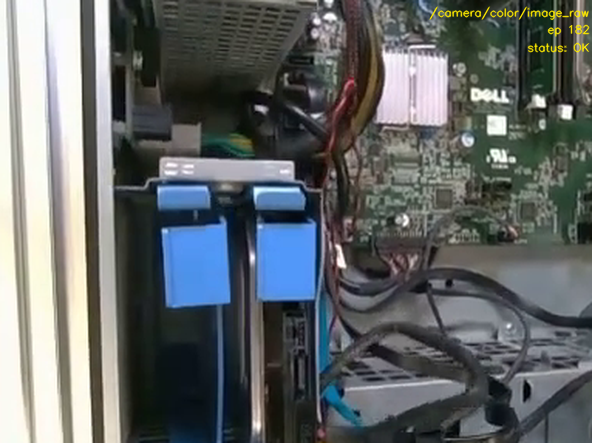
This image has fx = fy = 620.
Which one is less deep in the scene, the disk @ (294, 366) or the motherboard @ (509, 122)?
The disk.
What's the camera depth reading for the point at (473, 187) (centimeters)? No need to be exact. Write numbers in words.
Thirty-seven centimetres.
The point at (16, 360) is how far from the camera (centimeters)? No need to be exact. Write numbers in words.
Thirty-four centimetres.
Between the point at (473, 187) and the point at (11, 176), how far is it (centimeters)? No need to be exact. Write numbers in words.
Twenty-six centimetres.
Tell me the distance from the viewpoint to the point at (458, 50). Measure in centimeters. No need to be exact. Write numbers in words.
Thirty-seven centimetres.
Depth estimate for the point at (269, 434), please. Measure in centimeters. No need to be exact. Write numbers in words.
Twenty-one centimetres.
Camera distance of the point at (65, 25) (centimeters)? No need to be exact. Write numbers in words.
Thirty-five centimetres.
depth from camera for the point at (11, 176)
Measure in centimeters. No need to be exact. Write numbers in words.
Thirty-four centimetres.
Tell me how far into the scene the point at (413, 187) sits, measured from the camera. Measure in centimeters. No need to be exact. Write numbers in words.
Thirty-six centimetres.
